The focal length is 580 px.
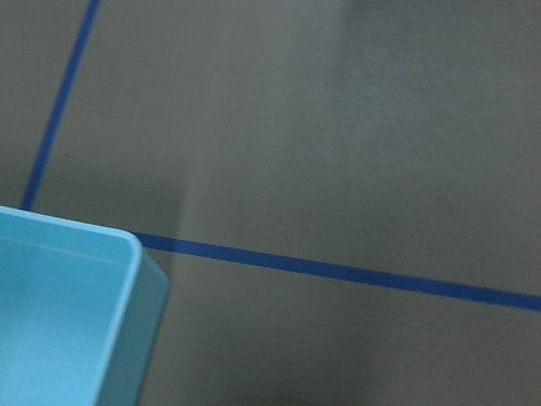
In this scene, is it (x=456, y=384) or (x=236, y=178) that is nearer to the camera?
(x=456, y=384)

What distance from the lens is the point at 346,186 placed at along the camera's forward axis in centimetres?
43.1

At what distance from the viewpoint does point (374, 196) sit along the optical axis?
42.7 centimetres

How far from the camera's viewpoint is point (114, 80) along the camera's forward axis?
47.3 centimetres

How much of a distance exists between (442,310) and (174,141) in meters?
0.23

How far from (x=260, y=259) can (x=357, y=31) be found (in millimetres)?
197

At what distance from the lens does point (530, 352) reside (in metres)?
0.39

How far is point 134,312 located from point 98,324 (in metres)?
0.09

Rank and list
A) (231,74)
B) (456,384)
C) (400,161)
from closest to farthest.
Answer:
(456,384) → (400,161) → (231,74)

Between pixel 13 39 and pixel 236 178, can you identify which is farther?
pixel 13 39

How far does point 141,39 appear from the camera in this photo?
1.574ft

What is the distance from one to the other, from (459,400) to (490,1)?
29.9cm

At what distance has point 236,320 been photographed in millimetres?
413

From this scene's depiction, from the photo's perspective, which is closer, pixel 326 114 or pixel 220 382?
pixel 220 382

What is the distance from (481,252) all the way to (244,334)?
17.5cm

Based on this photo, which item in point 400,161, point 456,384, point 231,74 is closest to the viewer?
point 456,384

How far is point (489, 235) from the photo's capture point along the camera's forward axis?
41.3 centimetres

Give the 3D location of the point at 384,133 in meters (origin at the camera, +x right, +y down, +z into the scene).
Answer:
(0.085, -0.053, 0.439)

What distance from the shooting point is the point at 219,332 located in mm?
412

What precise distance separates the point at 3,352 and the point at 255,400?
0.19 metres

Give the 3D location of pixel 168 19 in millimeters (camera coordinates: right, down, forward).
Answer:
(-87, -156, 482)

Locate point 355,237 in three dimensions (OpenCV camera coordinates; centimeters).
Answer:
(6.1, 2.5, 42.1)

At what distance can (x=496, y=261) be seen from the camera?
0.41m
